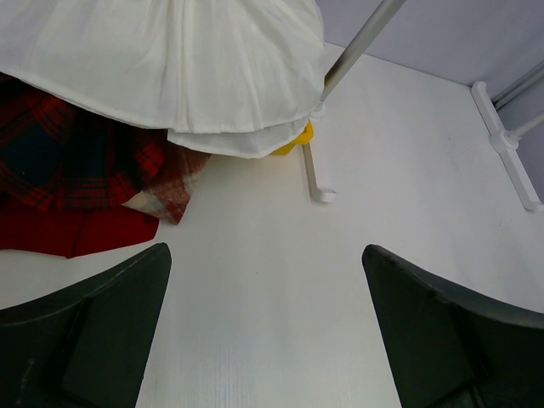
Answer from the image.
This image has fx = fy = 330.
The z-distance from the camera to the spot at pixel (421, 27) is 27.7 in.
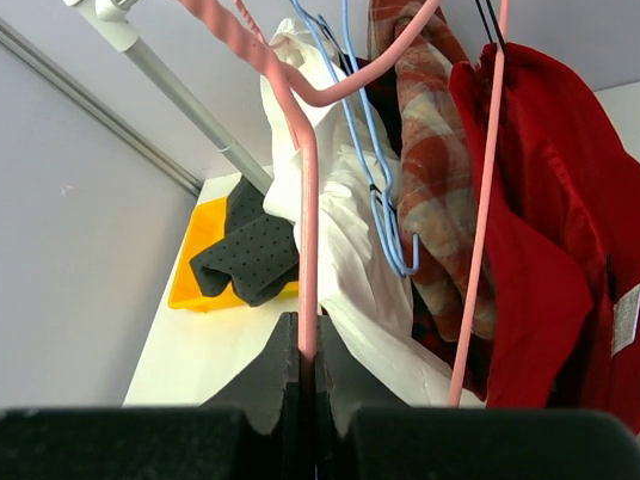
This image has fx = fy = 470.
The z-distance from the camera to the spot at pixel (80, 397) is 36.0 in.
